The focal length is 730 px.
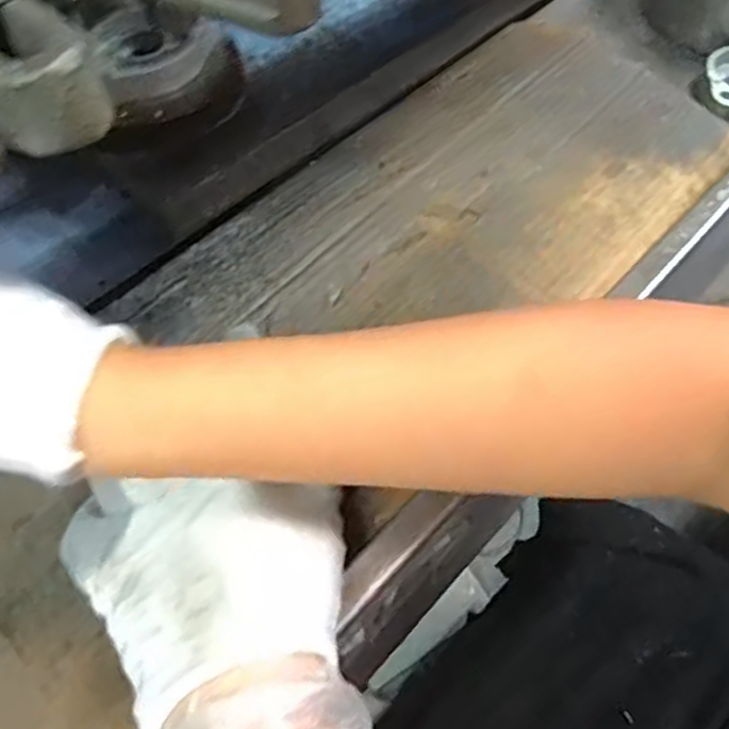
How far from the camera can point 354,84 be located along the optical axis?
1.498 ft

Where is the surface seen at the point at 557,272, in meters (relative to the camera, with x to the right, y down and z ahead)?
(0.108, -0.052, 0.397)

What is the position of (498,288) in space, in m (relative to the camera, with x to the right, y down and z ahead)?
(0.074, -0.042, 0.394)

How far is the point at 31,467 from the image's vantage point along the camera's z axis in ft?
0.814

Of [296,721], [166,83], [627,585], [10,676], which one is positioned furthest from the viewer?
[627,585]

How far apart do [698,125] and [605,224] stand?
111 mm

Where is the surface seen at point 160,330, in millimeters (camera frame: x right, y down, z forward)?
(-105, -19, 394)

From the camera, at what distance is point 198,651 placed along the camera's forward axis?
26.3cm

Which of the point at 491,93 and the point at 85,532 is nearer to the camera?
the point at 85,532

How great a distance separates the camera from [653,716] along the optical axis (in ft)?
1.864

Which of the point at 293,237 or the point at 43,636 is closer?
the point at 43,636

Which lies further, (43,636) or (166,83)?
(166,83)

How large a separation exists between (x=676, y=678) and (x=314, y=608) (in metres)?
0.423

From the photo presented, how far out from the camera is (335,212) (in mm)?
426

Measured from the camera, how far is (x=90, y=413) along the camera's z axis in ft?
0.796

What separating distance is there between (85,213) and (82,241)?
0.075ft

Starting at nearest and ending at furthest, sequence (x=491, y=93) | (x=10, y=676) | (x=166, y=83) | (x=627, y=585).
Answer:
(x=10, y=676)
(x=166, y=83)
(x=491, y=93)
(x=627, y=585)

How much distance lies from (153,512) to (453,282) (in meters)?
0.192

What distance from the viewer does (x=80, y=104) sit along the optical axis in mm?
210

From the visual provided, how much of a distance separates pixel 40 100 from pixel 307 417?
0.125 meters

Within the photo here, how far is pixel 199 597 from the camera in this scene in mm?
275

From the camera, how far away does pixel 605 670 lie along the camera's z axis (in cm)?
60.4

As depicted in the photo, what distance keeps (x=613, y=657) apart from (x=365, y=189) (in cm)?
43.2
